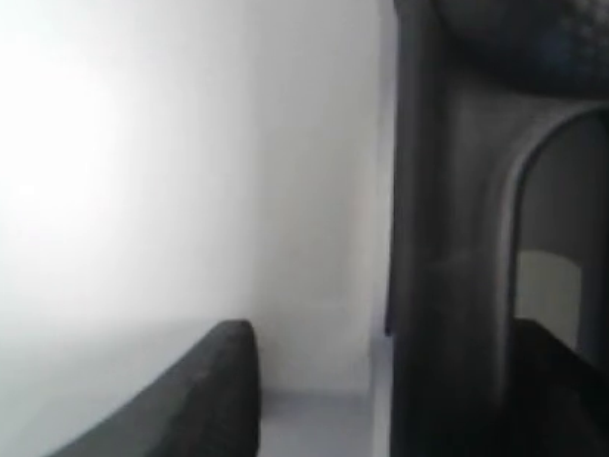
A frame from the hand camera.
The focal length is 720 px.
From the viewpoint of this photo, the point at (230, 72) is 12 centimeters away.
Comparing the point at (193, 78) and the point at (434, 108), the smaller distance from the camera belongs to the point at (434, 108).
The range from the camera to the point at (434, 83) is 8 centimeters.
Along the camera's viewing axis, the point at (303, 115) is 12 centimeters out.
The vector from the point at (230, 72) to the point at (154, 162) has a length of 2 centimeters.
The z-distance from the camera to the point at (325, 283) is 12 centimeters.
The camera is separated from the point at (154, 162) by 12 centimeters.
